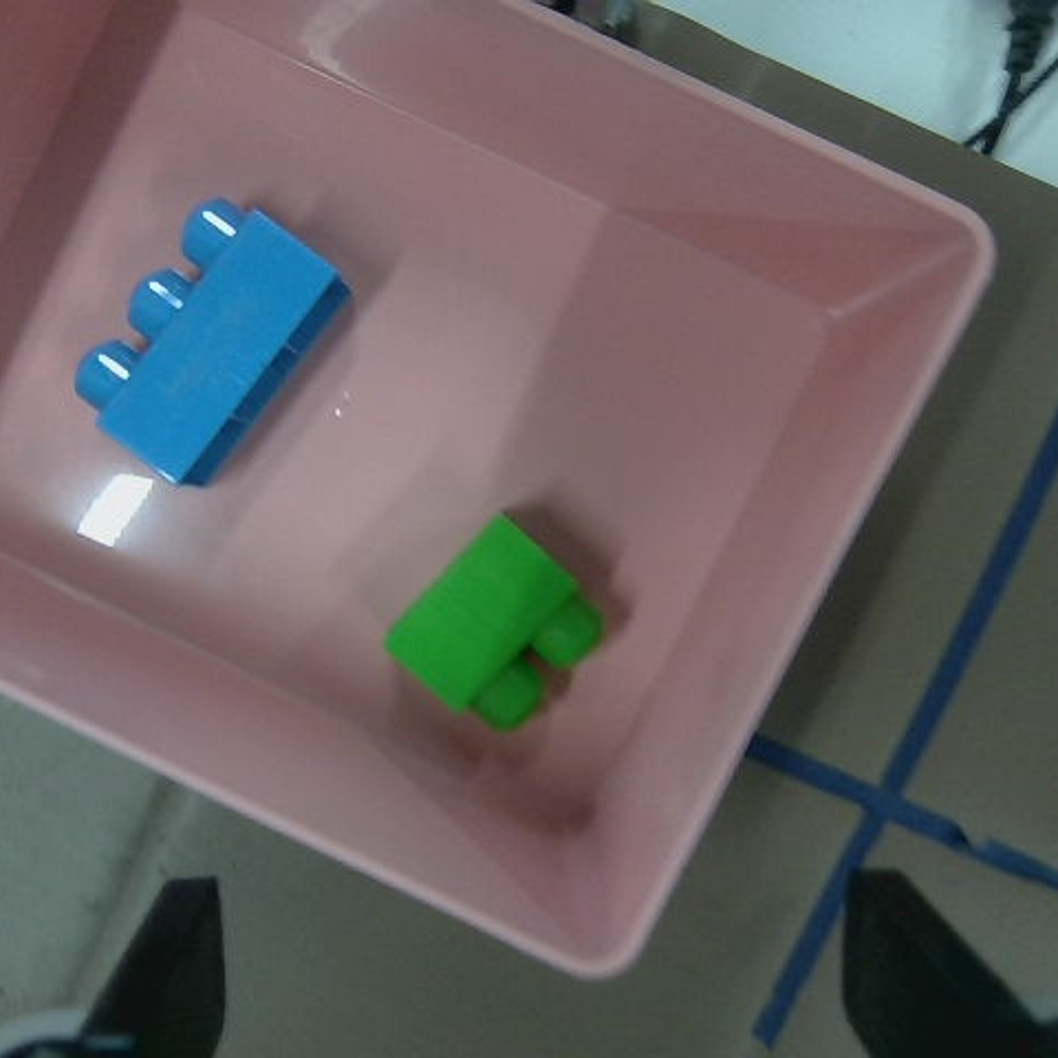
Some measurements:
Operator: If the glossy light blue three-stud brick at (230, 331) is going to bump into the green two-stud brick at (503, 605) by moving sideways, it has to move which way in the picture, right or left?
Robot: Right.
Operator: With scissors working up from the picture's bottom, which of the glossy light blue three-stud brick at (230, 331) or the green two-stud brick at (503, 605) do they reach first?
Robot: The green two-stud brick.
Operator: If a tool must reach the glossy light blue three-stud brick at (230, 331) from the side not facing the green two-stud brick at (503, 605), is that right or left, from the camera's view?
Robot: Left.
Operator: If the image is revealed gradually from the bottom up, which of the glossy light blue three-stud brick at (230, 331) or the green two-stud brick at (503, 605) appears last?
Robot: The glossy light blue three-stud brick.
